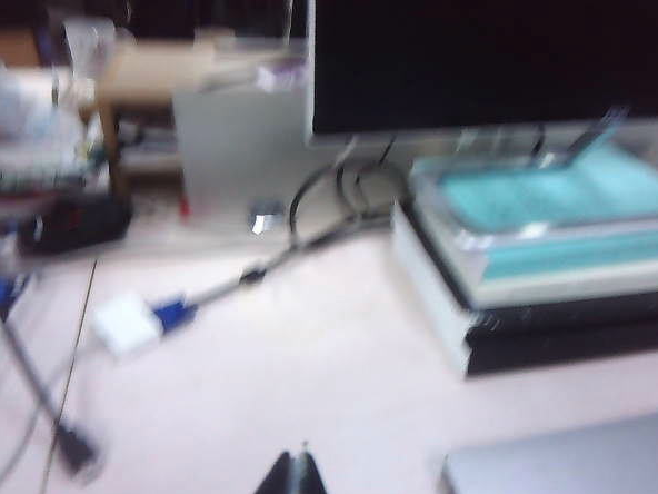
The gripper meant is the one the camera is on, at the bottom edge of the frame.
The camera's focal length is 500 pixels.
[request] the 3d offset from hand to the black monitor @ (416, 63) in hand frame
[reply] 5.6 centimeters right / 3.2 centimeters up / 31.7 centimeters forward.
